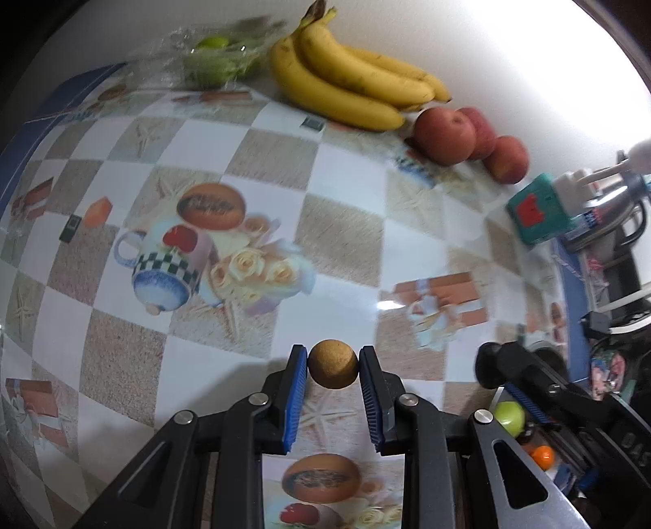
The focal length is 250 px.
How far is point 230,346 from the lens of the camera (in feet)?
0.454

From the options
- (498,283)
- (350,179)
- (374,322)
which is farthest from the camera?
(498,283)

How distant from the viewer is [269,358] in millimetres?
143

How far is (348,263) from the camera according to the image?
6.93 inches

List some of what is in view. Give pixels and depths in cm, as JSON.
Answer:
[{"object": "small round brown fruit", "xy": [333, 364], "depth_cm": 11.2}]

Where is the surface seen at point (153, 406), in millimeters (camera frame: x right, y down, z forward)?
(-107, 73, 111)

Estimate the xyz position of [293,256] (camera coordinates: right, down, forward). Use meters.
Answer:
(-0.025, -0.020, 0.165)

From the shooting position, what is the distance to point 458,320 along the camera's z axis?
0.191 meters

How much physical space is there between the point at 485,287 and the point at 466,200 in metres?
0.105

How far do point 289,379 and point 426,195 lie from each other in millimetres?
213

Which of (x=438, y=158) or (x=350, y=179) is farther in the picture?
(x=438, y=158)

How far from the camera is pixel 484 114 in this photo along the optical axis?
27.0cm

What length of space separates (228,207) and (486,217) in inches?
10.84

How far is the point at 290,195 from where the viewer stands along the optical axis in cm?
17.7

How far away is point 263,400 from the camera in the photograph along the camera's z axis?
75mm

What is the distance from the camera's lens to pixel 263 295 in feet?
0.501

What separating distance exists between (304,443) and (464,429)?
0.106m

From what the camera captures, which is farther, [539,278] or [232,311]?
[539,278]
